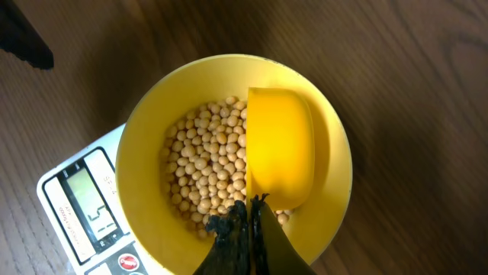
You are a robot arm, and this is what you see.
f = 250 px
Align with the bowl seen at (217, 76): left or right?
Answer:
Left.
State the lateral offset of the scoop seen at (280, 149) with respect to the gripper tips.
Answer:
18 mm to the right.
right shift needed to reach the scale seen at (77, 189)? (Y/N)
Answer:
N.
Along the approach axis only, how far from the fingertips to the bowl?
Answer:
74 mm.
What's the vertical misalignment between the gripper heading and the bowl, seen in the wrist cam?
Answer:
43 mm up.
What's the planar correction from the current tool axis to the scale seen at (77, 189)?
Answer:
122 mm to the left; 40 mm down.
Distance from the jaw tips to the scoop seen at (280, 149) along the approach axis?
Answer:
30 mm.
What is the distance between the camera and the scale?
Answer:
182 mm.
